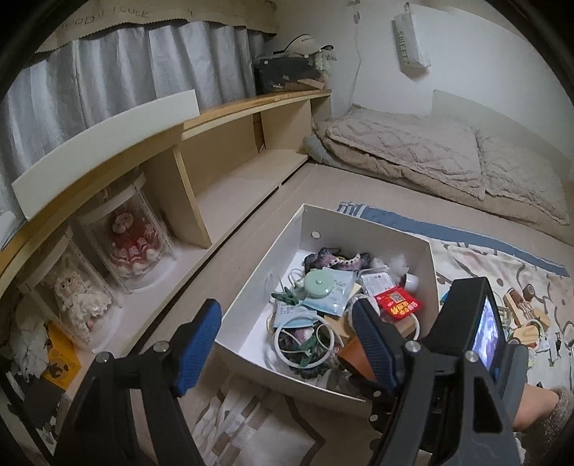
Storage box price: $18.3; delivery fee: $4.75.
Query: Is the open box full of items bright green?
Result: No, it's white.
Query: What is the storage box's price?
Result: The storage box costs $18.3.
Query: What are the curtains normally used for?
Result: They are used to cover a window and block light or give privacy.
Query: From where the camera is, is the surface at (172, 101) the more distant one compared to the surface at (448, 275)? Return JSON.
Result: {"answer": false}
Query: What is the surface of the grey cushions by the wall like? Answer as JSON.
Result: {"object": "grey cushions", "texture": "quilted"}
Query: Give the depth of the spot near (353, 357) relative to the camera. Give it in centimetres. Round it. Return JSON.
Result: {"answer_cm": 22}
